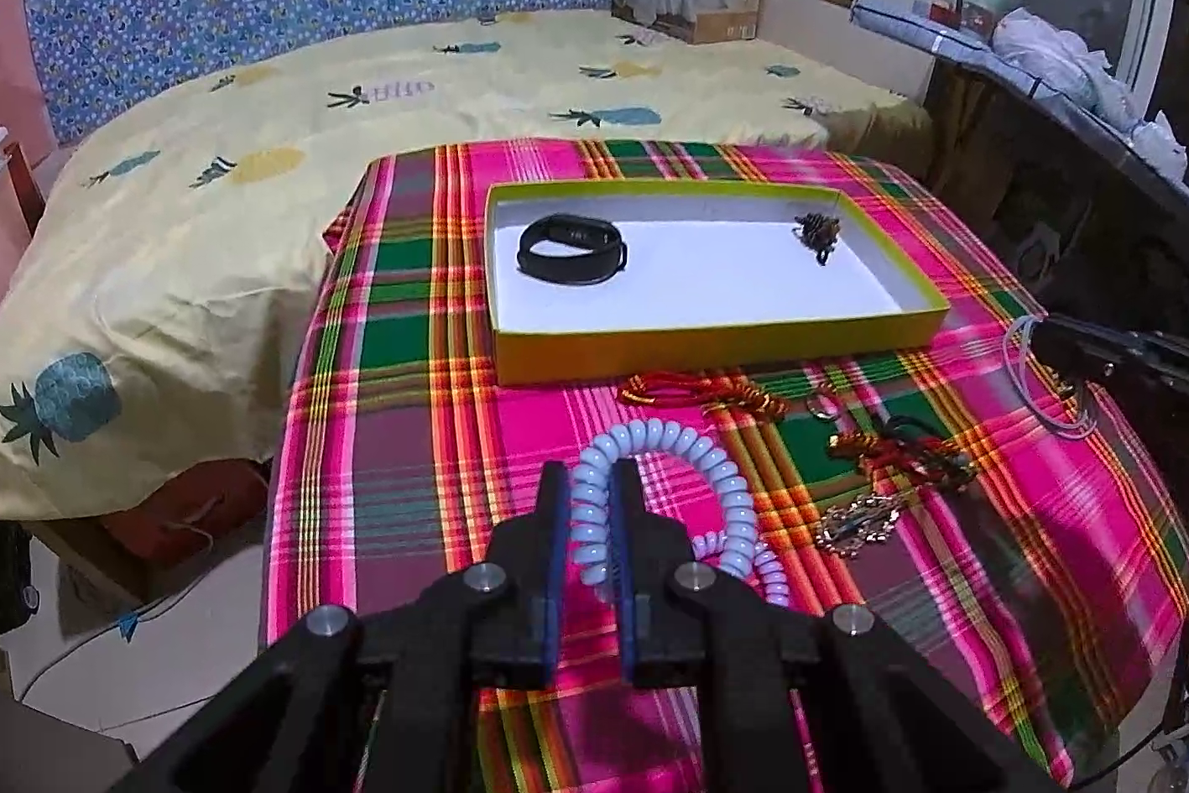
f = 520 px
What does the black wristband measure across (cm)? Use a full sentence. From the image, the width of the black wristband is estimated at 6.9 cm.
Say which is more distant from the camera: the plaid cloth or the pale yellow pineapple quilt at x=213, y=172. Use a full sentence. Comparing the plaid cloth with the pale yellow pineapple quilt, the object at greater depth is the pale yellow pineapple quilt.
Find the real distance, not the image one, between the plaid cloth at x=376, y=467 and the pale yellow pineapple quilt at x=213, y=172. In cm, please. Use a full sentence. The pale yellow pineapple quilt at x=213, y=172 lies at a distance from the plaid cloth at x=376, y=467 of about 63.4 cm.
